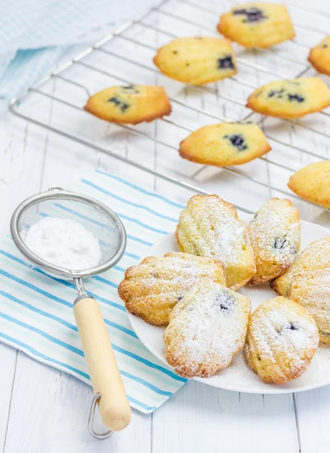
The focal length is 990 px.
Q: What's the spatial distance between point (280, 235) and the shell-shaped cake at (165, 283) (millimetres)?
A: 98 mm
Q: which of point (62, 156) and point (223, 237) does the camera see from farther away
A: Point (62, 156)
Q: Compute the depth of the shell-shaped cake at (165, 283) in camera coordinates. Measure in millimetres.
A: 675 mm
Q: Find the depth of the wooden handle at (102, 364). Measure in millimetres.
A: 627 mm
